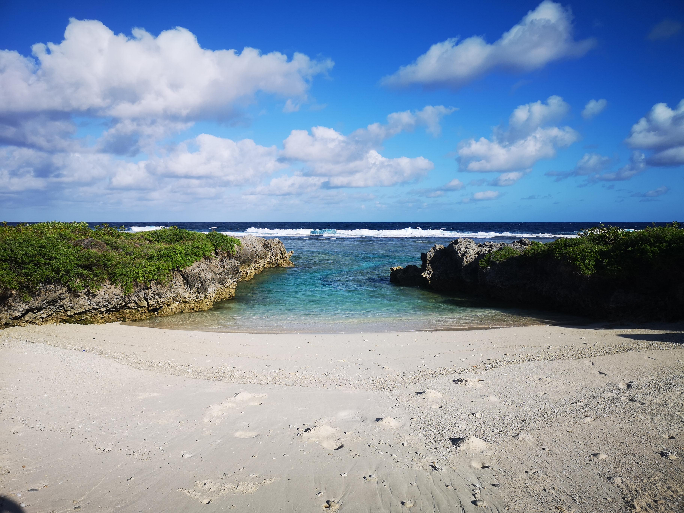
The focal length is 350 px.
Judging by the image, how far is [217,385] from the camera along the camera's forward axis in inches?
236

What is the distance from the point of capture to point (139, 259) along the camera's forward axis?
479 inches

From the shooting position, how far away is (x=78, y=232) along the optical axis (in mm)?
12602

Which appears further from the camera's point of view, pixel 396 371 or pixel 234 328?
pixel 234 328

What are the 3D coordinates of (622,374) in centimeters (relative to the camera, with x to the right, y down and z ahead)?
(494, 208, 608)

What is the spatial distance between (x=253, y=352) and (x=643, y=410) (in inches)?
282

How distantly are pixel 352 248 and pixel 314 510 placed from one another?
34.8 meters

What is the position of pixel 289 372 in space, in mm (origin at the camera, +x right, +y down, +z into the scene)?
(-1051, 2316, 6871)

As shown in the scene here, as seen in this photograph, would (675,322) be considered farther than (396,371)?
Yes

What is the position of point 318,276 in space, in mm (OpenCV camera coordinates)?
(-1459, 1230, 21062)

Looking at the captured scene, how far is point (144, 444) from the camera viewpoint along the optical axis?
4230mm

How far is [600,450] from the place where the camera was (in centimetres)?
397

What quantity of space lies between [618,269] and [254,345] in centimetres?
1142

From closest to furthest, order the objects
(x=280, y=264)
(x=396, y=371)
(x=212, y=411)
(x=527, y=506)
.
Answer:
(x=527, y=506) < (x=212, y=411) < (x=396, y=371) < (x=280, y=264)

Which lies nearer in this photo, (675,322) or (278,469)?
(278,469)

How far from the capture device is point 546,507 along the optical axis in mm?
3230

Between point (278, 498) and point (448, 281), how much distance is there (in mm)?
15218

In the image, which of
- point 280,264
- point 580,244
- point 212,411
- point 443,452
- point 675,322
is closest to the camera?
point 443,452

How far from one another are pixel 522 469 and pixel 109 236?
1482 centimetres

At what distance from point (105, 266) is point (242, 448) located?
973 centimetres

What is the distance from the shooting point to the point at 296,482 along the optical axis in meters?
3.62

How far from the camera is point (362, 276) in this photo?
21031 mm

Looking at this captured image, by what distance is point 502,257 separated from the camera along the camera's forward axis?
15109 millimetres
